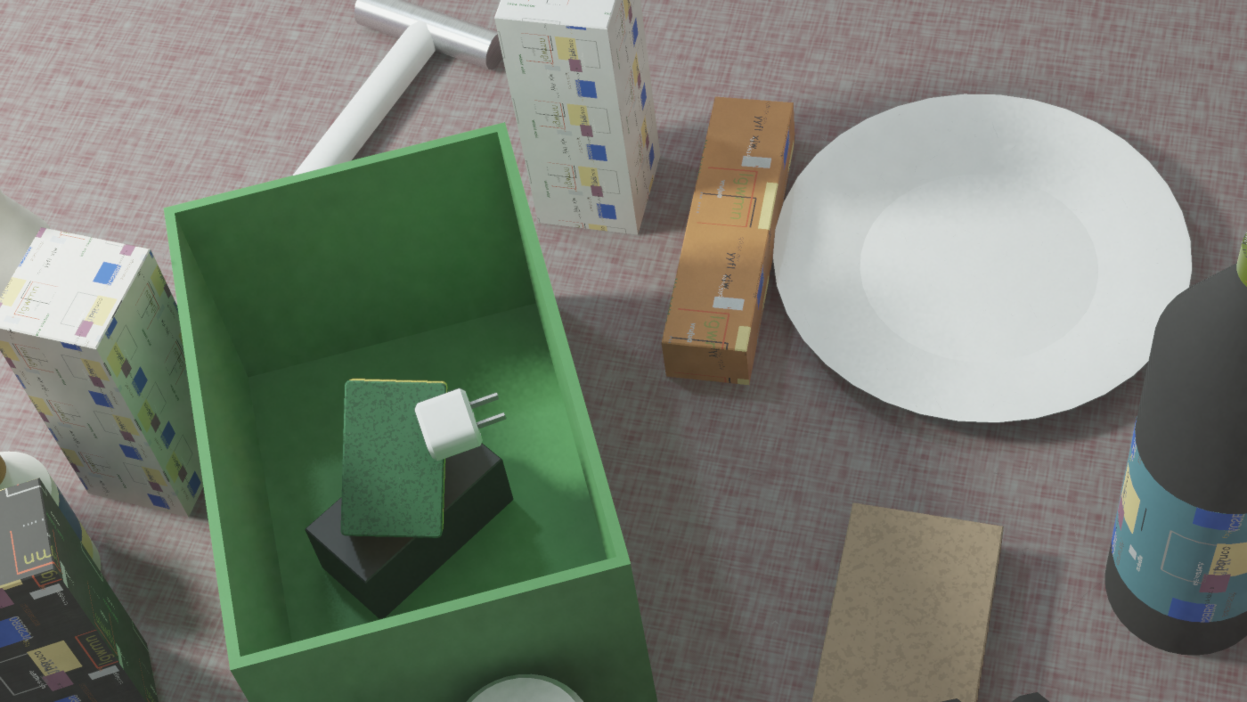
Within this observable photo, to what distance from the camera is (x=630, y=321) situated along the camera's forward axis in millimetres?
1274

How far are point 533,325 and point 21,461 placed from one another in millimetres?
326

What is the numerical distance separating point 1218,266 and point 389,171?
518mm

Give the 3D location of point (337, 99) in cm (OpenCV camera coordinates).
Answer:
(-20.1, -17.6, 140.8)

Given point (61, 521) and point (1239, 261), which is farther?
point (61, 521)

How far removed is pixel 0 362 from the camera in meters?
1.305

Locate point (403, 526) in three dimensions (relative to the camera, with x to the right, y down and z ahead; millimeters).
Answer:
(-122, 97, 1115)

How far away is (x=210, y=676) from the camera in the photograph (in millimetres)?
1159

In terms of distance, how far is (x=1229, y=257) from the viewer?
1.257 m

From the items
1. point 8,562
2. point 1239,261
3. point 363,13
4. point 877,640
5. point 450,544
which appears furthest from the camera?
point 363,13

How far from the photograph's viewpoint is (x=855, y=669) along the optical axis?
109.4 centimetres

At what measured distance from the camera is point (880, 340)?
48.71 inches

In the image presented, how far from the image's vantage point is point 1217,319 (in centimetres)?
90.7

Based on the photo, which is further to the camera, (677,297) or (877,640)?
(677,297)

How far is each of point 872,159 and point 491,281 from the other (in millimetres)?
264

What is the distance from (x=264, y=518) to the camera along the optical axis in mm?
1185

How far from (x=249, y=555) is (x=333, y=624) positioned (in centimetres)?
9.9

